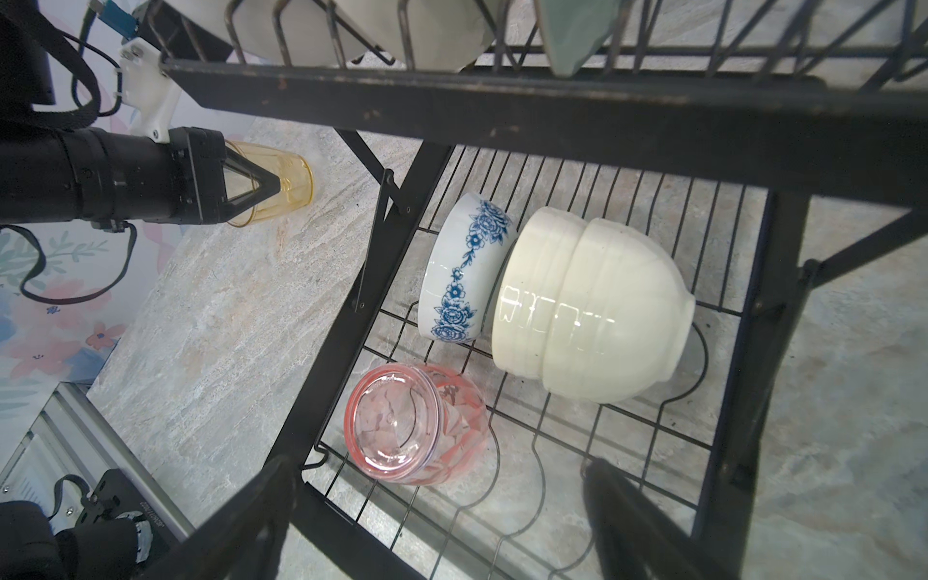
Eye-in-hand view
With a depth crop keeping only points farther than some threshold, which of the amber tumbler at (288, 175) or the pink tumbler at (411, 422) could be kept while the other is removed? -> The amber tumbler
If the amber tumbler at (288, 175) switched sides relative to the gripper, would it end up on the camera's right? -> Yes
